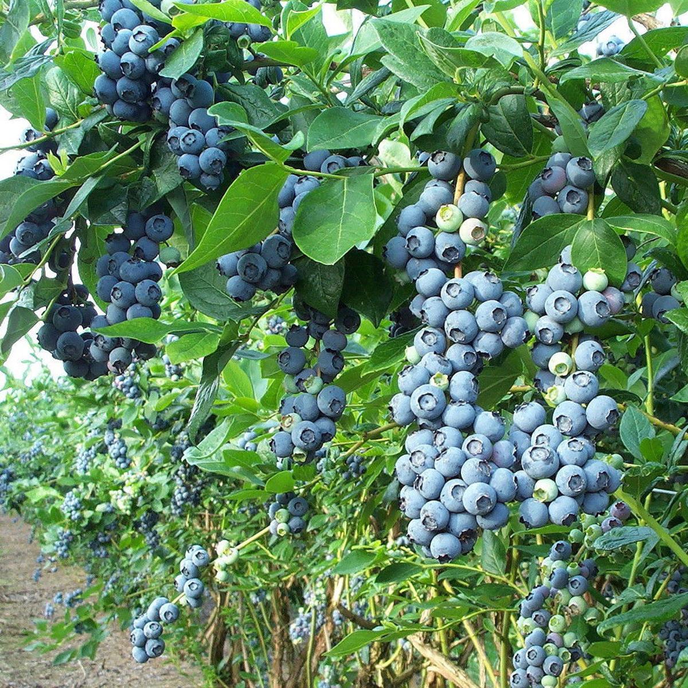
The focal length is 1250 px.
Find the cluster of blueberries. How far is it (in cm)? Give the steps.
Location: (129, 285)
Endpoints: (113, 371), (147, 208)
Size in the image = √((147 - 113)² + (371 - 208)²) = 167 px
Actual size ≈ 8.1 cm
Depth = focal length × actual size / size in the image = 1250 × 8.1 / 167 = 60.6 cm
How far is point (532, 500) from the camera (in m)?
0.48
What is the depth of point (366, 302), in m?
0.59
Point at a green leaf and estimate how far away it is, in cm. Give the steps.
Location: (154, 329)
Endpoints: (96, 330), (220, 327)
Size in the image = √((220 - 96)² + (330 - 327)²) = 124 px
Actual size ≈ 5.6 cm
Depth = focal length × actual size / size in the image = 1250 × 5.6 / 124 = 56.5 cm
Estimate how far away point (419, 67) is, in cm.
53.0
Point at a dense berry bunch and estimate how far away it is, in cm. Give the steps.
Location: (569, 396)
Endpoints: (558, 522), (569, 247)
Size in the image = √((569 - 558)² + (522 - 247)²) = 275 px
Actual size ≈ 10.9 cm
Depth = focal length × actual size / size in the image = 1250 × 10.9 / 275 = 49.5 cm
